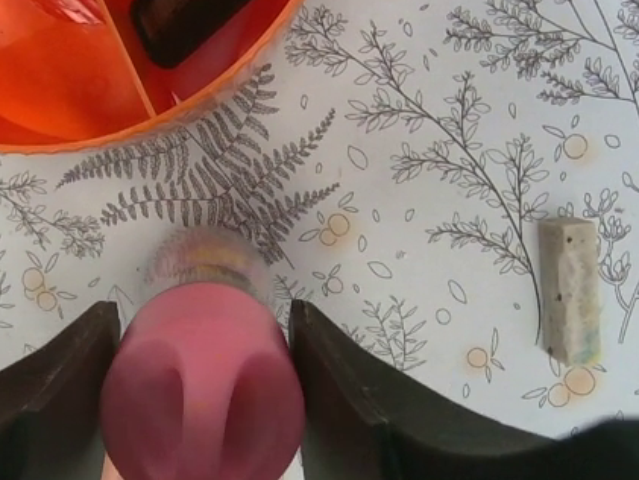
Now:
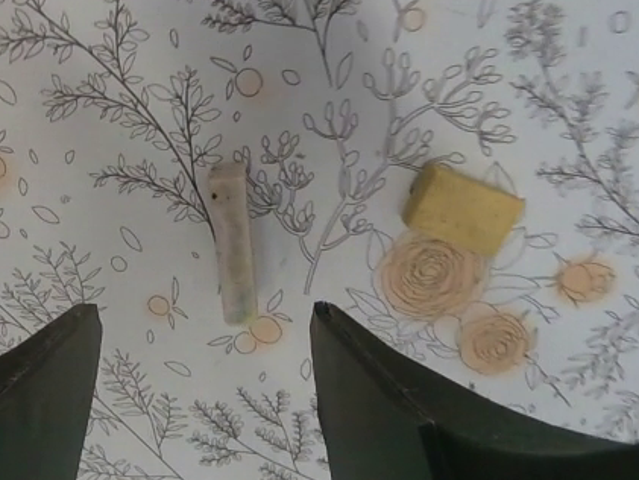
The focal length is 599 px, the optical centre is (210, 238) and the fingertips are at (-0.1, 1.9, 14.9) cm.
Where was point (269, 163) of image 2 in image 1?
[590, 217]
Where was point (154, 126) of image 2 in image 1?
[488, 186]
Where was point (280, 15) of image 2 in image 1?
[604, 90]
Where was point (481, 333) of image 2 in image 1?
out of view
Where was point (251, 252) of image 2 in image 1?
[596, 293]
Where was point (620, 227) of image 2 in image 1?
out of view
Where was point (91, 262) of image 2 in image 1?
[417, 315]
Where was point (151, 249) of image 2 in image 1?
[475, 301]
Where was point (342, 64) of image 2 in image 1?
out of view
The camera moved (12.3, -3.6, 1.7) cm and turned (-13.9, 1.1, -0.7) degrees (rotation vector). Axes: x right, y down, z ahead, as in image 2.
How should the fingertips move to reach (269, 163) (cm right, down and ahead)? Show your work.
Match in image 1: (590, 217)
Lens distortion: small
Without the rotation = (590, 217) rotated by (13.9, -1.1, 0.7) degrees = (589, 73)
Parallax in x = 589 - 269 = 320 px
Pixels from centre = 589 - 210 = 379 px
Depth = (focal length * move right - pixels from centre * move ahead) / parallax = (599 * 12.3 - 379 * 1.7) / 320 = (7367.7 - 644.3) / 320 = 6723.4 / 320 = 21.0 cm
Right of the camera = (x - centre x) * depth / focal length = (269 - 210) * 21.0 / 599 = 2.1 cm
Down from the camera = (y - centre y) * depth / focal length = (163 - 238) * 21.0 / 599 = -2.6 cm
Offset = (right, down, depth) - fingertips = (2.1, -2.6, 21.0) - (-0.1, 1.9, 14.9) = (2.2, -4.5, 6.1) cm
Between the fingers? no
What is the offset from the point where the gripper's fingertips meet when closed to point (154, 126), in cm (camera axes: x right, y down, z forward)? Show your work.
Match in image 1: (488, 186)
Lens distortion: small
Without the rotation = (488, 186) rotated by (13.9, -1.1, 0.7) degrees = (490, 38)
Parallax in x = 490 - 154 = 336 px
Pixels from centre = 490 - 210 = 280 px
Depth = (focal length * move right - pixels from centre * move ahead) / parallax = (599 * 12.3 - 280 * 1.7) / 336 = (7367.7 - 476) / 336 = 6891.7 / 336 = 20.5 cm
Right of the camera = (x - centre x) * depth / focal length = (154 - 210) * 20.5 / 599 = -1.9 cm
Down from the camera = (y - centre y) * depth / focal length = (126 - 238) * 20.5 / 599 = -3.8 cm
Offset = (right, down, depth) - fingertips = (-1.9, -3.8, 20.5) - (-0.1, 1.9, 14.9) = (-1.8, -5.7, 5.6) cm
Between the fingers? no
